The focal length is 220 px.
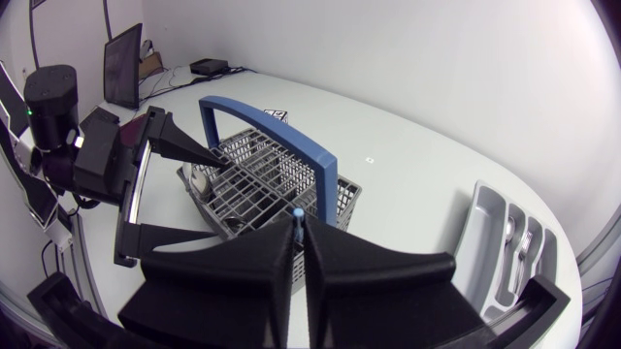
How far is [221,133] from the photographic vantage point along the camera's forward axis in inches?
22.66

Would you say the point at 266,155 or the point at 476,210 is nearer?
the point at 266,155

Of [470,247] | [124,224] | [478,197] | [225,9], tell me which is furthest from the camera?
[225,9]

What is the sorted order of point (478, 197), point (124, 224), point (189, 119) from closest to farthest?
1. point (124, 224)
2. point (478, 197)
3. point (189, 119)

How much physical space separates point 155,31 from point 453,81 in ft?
8.063

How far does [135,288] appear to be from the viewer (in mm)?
243

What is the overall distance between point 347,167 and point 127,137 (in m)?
0.725

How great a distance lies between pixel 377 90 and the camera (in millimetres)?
663

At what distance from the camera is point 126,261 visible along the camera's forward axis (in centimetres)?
13.6

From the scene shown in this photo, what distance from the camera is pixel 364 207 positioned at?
383mm

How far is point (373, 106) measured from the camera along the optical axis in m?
0.709

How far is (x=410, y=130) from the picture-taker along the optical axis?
22.85 inches

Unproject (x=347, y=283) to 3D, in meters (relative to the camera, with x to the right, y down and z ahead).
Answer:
(0.009, 0.024, 0.039)

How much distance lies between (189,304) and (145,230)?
0.538 feet

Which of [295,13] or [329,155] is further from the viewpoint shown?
[295,13]

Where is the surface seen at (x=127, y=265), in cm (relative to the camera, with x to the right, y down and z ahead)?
(-15.7, 9.2, 13.7)

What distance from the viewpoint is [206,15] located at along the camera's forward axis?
98.4cm

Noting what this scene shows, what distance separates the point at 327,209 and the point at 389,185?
0.286 metres

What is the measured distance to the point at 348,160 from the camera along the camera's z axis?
1.588 feet

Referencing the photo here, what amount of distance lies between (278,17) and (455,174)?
31.96 inches

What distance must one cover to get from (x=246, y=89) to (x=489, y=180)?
0.872 m

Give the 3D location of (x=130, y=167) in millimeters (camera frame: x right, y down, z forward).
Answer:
(-161, 4, 162)

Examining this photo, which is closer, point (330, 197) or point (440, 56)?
point (330, 197)
